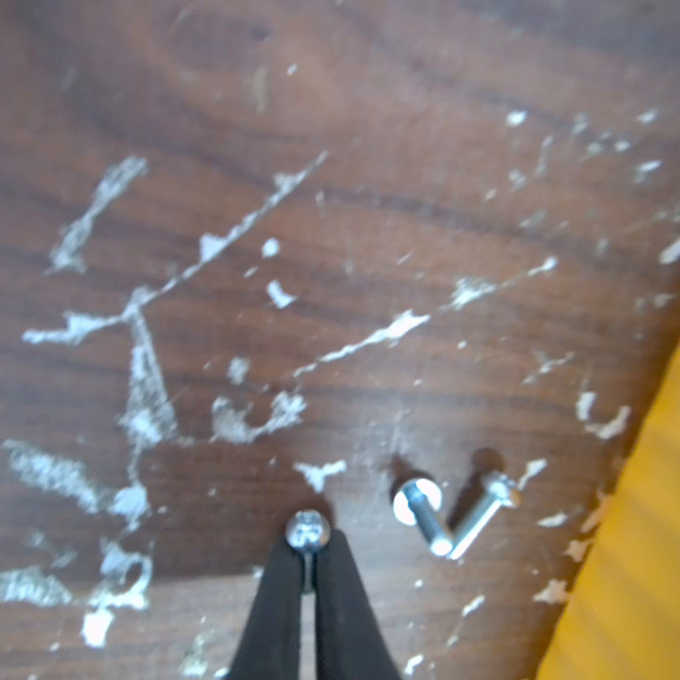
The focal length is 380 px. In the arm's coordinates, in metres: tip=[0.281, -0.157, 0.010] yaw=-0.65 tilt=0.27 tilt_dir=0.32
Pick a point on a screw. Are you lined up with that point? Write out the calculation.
Screw: at (417, 499)
Where the gripper would land: (299, 551)
Offset right in the image ≈ 0.029 m
Offset up in the image ≈ 0.013 m
Image right, in the arm's axes = (cos(yaw), sin(yaw)) = (cos(-0.65), sin(-0.65)) = (0.796, -0.605)
Image up, in the arm's axes = (-sin(yaw), cos(yaw)) = (0.605, 0.796)
Move = offset right × image right + offset up × image up = 0.029 × (0.796, -0.605) + 0.013 × (0.605, 0.796) = (0.031, -0.007) m
Goal = tip + move = (0.281, -0.157) + (0.031, -0.007) = (0.312, -0.164) m
Length of the move = √(0.031² + (-0.007)²) = 0.032 m
Lined up (within 0.02 m)? 0.032 ≥ 0.02, so no
